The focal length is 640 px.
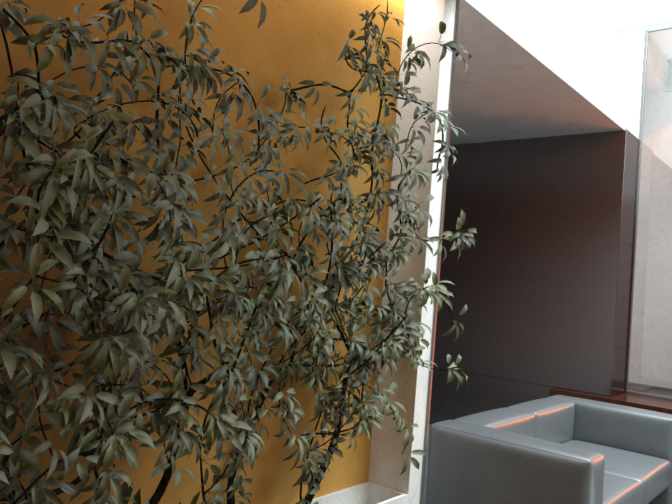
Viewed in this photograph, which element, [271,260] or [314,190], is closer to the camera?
[271,260]

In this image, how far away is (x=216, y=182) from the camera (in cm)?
240

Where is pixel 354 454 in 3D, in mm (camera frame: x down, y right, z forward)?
(1024, 93, 3225)

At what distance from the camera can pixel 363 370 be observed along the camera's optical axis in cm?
272

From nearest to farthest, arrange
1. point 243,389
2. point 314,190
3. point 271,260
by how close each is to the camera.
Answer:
point 271,260
point 243,389
point 314,190

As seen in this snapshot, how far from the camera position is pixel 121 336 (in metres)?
1.62

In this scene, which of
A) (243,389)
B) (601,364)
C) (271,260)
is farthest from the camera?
(601,364)

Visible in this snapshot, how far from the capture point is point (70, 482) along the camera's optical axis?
208 cm

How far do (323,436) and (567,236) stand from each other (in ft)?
13.3

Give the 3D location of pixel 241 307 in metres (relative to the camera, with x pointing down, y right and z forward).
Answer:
(0.19, -0.32, 2.16)

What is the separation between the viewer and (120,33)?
2022 mm

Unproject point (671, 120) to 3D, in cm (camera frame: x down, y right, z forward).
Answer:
(-123, 315, 591)

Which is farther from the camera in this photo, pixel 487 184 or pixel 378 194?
pixel 487 184

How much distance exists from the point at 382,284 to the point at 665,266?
3.74 metres

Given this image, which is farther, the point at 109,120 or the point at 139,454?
the point at 139,454

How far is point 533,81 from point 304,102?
2612 millimetres

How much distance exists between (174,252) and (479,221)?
515 centimetres

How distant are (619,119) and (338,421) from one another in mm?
4223

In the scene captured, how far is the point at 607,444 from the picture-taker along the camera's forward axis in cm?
465

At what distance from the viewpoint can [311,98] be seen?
2.90 metres

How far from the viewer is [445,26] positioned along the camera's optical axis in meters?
3.01

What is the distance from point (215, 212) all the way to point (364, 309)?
1073mm

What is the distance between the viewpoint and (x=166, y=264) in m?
2.19
